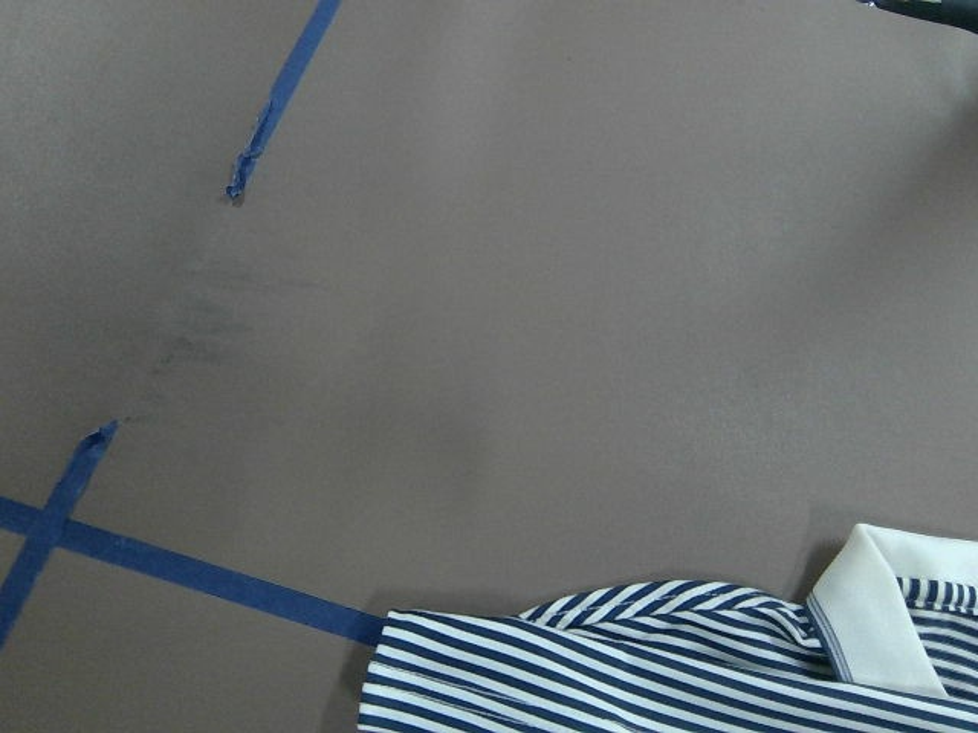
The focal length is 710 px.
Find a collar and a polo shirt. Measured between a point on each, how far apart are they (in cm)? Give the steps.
Collar: pixel (861, 617), depth ≈ 26.6 cm
Polo shirt: pixel (677, 655), depth ≈ 25.9 cm
Gap across the image ≈ 7.2 cm
Depth gap = 26.6 − 25.9 = 0.7 cm
Straight-line distance = √(gap across the image² + depth gap²) = √(7.2² + 0.7²) = 7.2 cm
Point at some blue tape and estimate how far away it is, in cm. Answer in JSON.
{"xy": [303, 49], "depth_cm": 34.0}
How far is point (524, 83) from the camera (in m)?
0.352
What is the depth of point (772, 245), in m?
0.339
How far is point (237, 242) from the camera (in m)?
0.299
